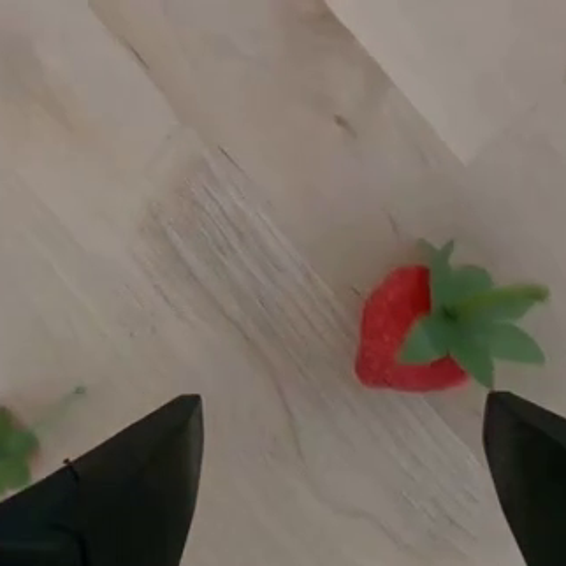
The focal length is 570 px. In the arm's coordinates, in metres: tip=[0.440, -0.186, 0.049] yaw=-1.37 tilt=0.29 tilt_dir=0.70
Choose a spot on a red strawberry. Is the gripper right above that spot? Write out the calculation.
Red strawberry: pixel (398, 333)
Going straight down, the gripper lands at: (350, 367)
Error right in the picture ≈ 0.012 m
Error up in the picture ≈ 0.012 m
Picture right, in the arm's axes = (cos(yaw), sin(yaw)) = (cos(-1.37), sin(-1.37)) = (0.199, -0.980)
Picture up, in the arm's axes = (-sin(yaw), cos(yaw)) = (0.980, 0.199)
Move = error right × picture right + error up × picture up = 0.012 × (0.199, -0.980) + 0.012 × (0.980, 0.199) = (0.014, -0.009) m
New position = tip + move = (0.440, -0.186) + (0.014, -0.009) = (0.454, -0.195) m
Length of the move = √(0.014² + (-0.009)²) = 0.017 m
Lined up (within 0.02 m)? 0.017 < 0.02, so yes
